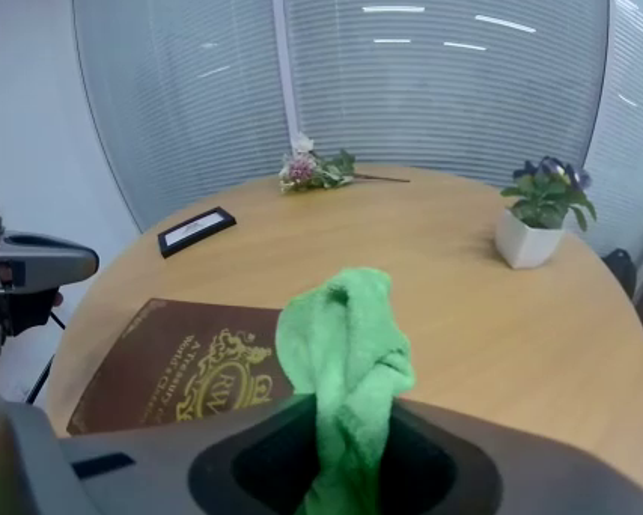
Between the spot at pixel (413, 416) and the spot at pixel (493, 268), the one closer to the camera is the spot at pixel (413, 416).
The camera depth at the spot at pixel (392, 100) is 63.8 cm.
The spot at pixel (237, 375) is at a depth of 13.7 cm.
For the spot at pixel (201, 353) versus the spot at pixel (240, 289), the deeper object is the spot at pixel (240, 289).
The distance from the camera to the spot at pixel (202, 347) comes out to 16.0 cm.
